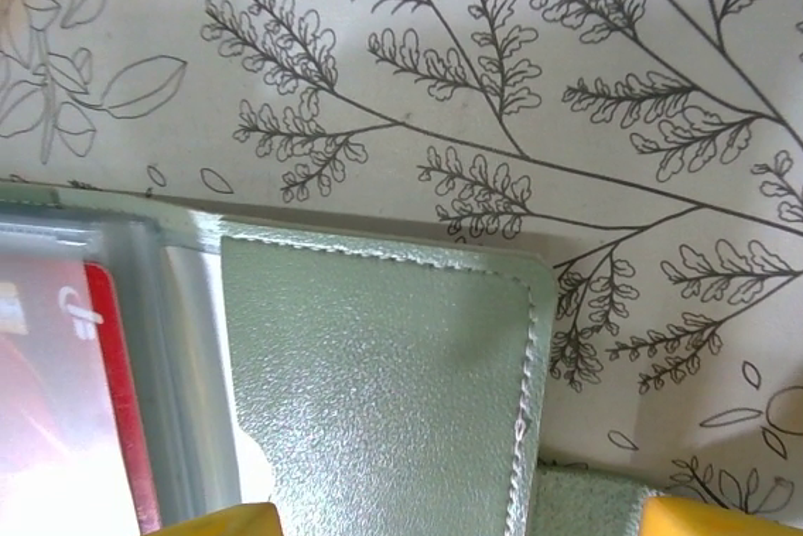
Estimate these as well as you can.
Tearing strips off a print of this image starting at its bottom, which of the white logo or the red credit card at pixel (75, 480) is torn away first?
the red credit card
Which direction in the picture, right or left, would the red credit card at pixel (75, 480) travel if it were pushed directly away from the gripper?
left
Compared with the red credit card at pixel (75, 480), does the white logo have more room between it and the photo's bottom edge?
yes
